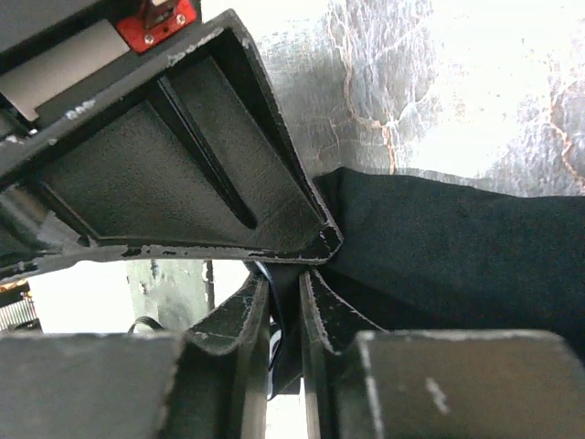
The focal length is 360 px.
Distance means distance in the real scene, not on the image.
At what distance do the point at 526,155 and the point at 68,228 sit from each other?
114 millimetres

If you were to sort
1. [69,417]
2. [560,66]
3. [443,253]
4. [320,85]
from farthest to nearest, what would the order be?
[320,85], [443,253], [560,66], [69,417]

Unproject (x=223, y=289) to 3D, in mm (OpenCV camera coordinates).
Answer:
(-40, 41, 213)

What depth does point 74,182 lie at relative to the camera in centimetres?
8.3

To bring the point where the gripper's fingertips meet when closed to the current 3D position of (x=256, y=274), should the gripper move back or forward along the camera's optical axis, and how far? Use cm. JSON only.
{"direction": "back", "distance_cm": 2.3}

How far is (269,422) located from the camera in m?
0.220

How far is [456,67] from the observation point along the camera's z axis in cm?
9.9

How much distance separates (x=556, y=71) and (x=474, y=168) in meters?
0.029

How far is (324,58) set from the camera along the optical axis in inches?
4.95

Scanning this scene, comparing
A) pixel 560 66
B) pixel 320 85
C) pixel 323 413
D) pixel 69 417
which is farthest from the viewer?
pixel 320 85

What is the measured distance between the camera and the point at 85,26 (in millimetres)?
79

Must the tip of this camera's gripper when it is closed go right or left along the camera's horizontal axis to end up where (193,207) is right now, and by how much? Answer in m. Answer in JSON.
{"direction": "left", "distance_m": 0.025}

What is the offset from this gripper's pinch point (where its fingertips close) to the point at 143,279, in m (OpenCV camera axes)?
(-0.113, 0.025, 0.129)

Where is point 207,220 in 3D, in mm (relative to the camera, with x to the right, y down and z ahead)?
(-24, 0, 102)

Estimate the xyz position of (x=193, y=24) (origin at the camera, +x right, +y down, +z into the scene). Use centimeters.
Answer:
(-2.5, -5.1, 9.2)

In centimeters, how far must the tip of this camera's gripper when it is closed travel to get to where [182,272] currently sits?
11.6

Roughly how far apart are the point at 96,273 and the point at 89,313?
90 mm

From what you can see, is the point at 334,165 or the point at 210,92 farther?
the point at 334,165

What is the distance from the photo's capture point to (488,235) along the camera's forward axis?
3.97 inches

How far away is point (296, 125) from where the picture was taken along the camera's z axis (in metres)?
0.142

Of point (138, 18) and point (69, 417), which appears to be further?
point (138, 18)

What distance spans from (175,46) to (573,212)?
0.335 feet

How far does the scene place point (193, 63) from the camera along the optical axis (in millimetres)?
90

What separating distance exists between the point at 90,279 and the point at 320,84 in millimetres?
355

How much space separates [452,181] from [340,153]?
0.041 metres

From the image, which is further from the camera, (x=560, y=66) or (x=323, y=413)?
(x=560, y=66)

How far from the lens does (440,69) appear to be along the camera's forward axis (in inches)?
4.01
